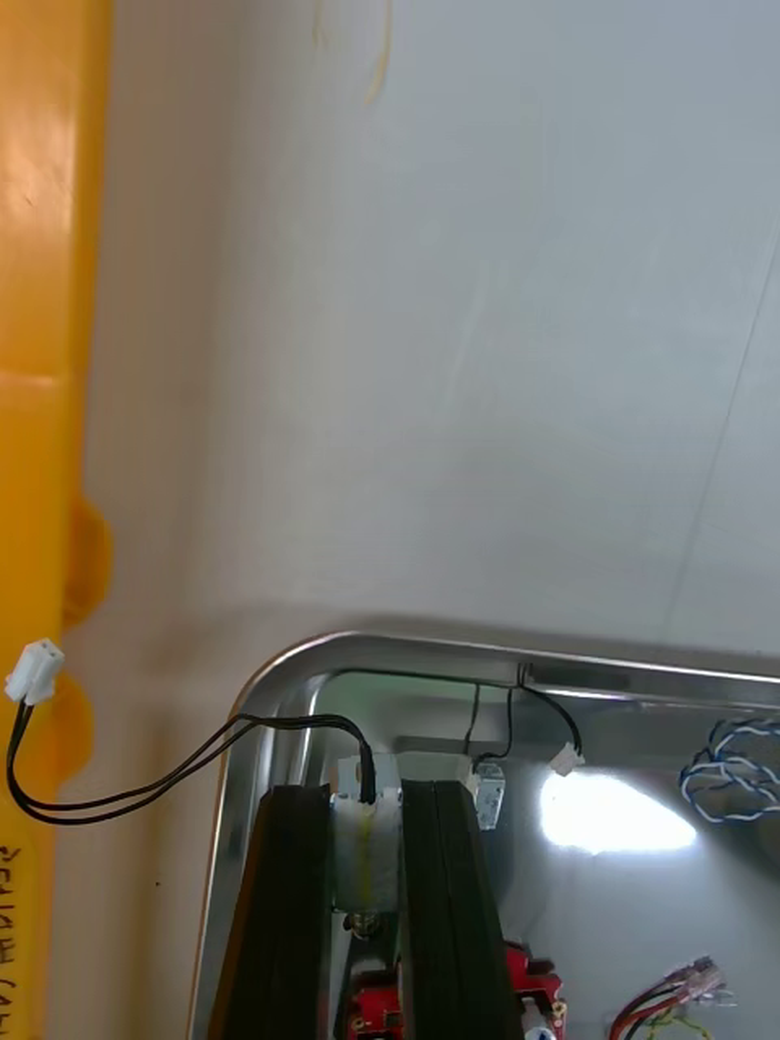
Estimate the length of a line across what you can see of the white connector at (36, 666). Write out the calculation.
Real size ≈ 1.5 cm
Edge pixels: (24, 701), (46, 638)
Apparent size = √((46 - 24)² + (701 - 638)²) = 67 px
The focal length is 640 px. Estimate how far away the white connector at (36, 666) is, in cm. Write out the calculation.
Distance from the camera = focal length · real size / apparent size = 640 · 1.5 / 67 = 14.3 cm
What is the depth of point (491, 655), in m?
0.195
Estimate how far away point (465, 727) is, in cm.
23.4
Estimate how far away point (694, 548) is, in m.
0.229
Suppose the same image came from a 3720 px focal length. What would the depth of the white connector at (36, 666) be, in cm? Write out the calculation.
Distance from the camera = focal length · real size / apparent size = 3720 · 1.5 / 67 = 83.3 cm
